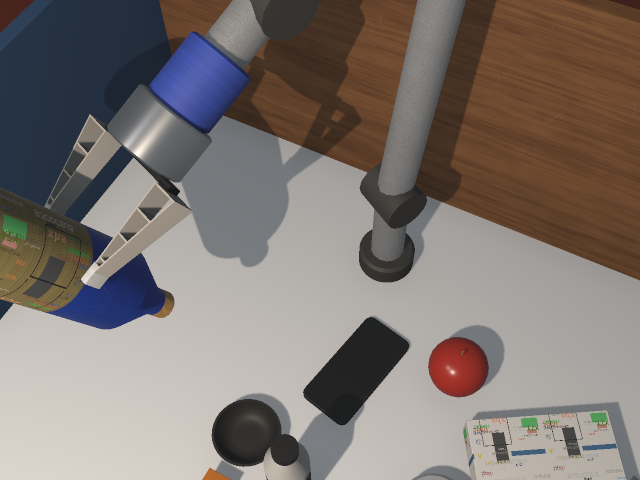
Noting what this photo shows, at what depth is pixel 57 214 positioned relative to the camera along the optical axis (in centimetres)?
70.3

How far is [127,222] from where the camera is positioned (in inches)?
27.21

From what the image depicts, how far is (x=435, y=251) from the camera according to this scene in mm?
1146

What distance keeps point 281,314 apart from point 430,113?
373 mm

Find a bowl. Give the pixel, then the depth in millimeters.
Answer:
(245, 432), 998 millimeters

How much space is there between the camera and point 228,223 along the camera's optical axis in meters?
1.177

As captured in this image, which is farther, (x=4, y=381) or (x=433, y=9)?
(x=4, y=381)

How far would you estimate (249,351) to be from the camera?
1063mm

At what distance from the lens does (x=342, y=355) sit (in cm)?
105.0

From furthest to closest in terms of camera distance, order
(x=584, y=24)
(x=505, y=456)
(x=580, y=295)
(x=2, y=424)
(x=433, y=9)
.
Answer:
(x=580, y=295) > (x=2, y=424) > (x=505, y=456) > (x=584, y=24) > (x=433, y=9)

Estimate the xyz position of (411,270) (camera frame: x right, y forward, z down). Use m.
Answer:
(0.130, 1.129, 0.043)

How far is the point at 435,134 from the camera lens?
1.083m

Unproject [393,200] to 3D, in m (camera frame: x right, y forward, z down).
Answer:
(0.090, 0.970, -0.048)

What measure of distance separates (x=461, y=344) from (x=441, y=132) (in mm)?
288

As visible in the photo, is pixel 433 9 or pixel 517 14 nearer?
pixel 433 9

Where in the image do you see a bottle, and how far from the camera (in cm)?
(59, 265), 67.9 cm

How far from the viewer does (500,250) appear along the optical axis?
1.146 metres

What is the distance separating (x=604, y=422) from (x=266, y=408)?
16.31 inches

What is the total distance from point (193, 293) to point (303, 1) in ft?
1.746
